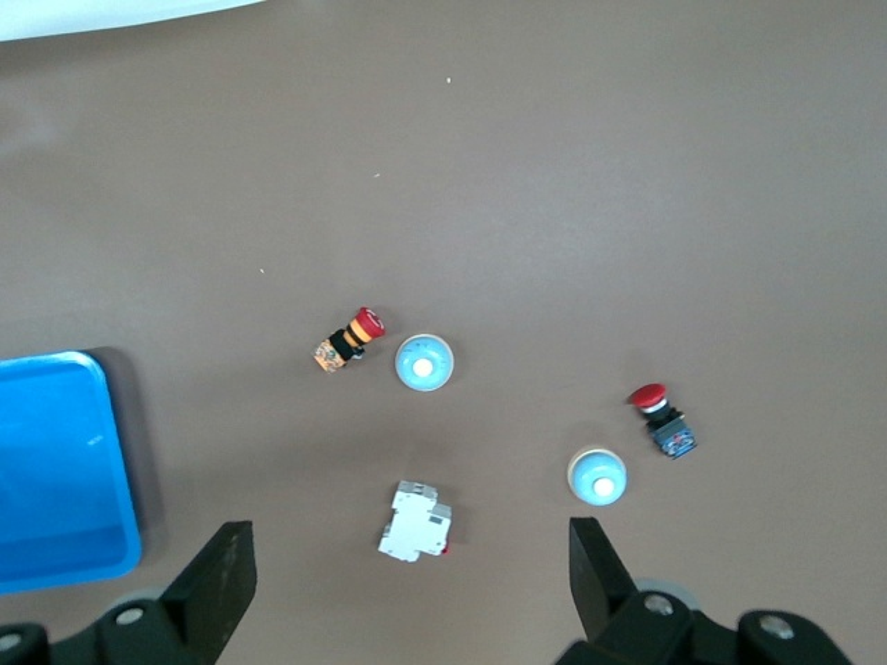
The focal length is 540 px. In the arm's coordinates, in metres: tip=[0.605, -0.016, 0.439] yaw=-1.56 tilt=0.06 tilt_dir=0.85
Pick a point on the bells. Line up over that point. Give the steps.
Bells: at (424, 365)
Spot straight below the gripper: (451, 361)
Gap right in the image ≈ -0.028 m
Gap up in the image ≈ -0.002 m
Image right, in the arm's axes = (cos(yaw), sin(yaw)) = (cos(-1.56), sin(-1.56)) = (0.011, -1.000)
Image up, in the arm's axes = (-sin(yaw), cos(yaw)) = (1.000, 0.011)
Move = gap right × image right + gap up × image up = -0.028 × (0.011, -1.000) + (-0.002) × (1.000, 0.011) = (-0.002, 0.028) m
New position = tip + move = (0.605, -0.016) + (-0.002, 0.028) = (0.603, 0.012) m
Length of the move = √((-0.002)² + 0.028²) = 0.028 m
Lined up to begin with (within 0.02 m)? 0.028 ≥ 0.02, so no
